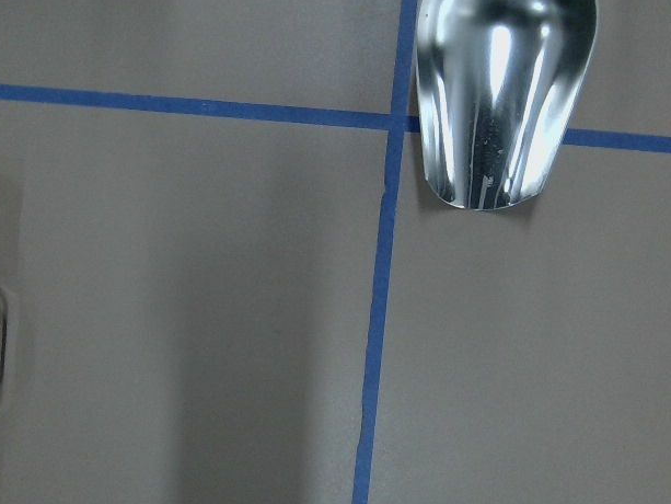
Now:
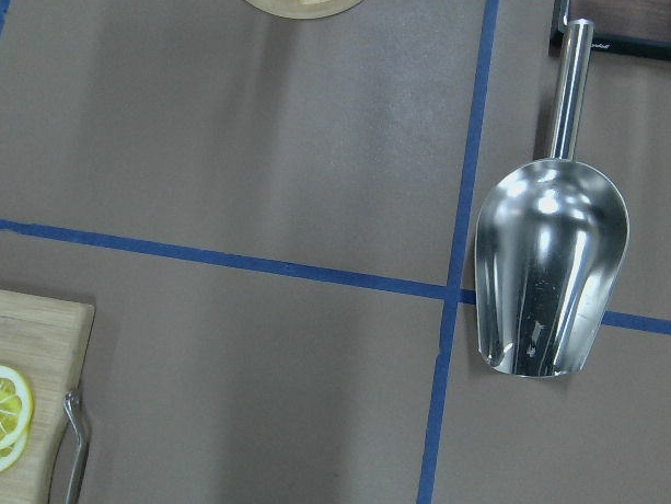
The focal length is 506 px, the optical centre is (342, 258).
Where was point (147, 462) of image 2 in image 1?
[70, 333]
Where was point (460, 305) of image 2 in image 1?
[406, 134]
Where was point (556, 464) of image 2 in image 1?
[518, 303]
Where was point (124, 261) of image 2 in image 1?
[16, 112]
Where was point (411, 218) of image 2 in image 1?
[345, 36]
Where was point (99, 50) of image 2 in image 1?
out of view
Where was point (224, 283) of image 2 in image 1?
[134, 129]
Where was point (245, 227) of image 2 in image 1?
[152, 61]
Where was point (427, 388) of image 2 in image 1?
[372, 231]
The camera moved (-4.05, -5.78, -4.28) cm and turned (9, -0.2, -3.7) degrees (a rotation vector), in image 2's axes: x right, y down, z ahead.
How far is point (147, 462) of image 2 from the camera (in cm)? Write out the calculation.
In image 1: (70, 333)
Lens distortion: small
With the camera's turn undone = (70, 333) rotated by (-9, 0.2, 3.7) degrees = (56, 398)
Disparity in x = 56 − 147 = -91 px
Pixels from centre = 56 − 342 = -286 px
Depth = (focal length × move right − pixels from centre × move ahead) / disparity = (506 × (-4.05) − (-286) × (-4.28)) / (-91) = (-2049.3 − 1224.08) / (-91) = -3273.38 / (-91) = 36.0 cm
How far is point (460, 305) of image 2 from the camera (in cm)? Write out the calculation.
In image 1: (406, 134)
Lens distortion: small
With the camera's turn undone = (406, 134) rotated by (-9, 0.2, 3.7) degrees = (411, 220)
Disparity in y = 220 − 305 = -85 px
Pixels from centre = 220 − 258 = -38 px
Depth = (focal length × move down − pixels from centre × move ahead) / disparity = (506 × (-5.78) − (-38) × (-4.28)) / (-85) = (-2924.68 − 162.64) / (-85) = -3087.32 / (-85) = 36.3 cm
